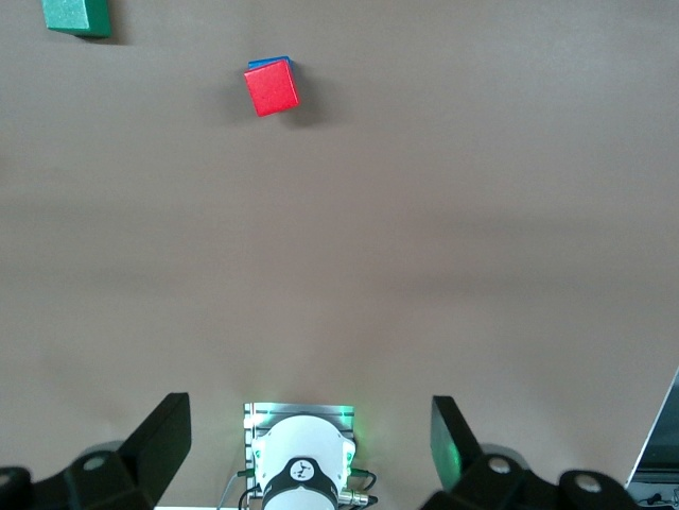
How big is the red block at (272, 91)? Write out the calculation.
Real size ≈ 4.9 cm
Opposite edges: (265, 66), (279, 110)
Size in the image = sqrt((279 - 265)^2 + (110 - 66)^2) = 46 px
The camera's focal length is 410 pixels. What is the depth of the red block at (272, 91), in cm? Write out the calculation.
Distance from the camera = focal length * real size / size in the image = 410 * 4.9 / 46 = 43.7 cm
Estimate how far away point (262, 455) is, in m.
0.702
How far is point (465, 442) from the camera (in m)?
0.117
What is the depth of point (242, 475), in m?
0.721
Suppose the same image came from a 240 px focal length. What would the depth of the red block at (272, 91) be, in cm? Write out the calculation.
Distance from the camera = focal length * real size / size in the image = 240 * 4.9 / 46 = 25.6 cm
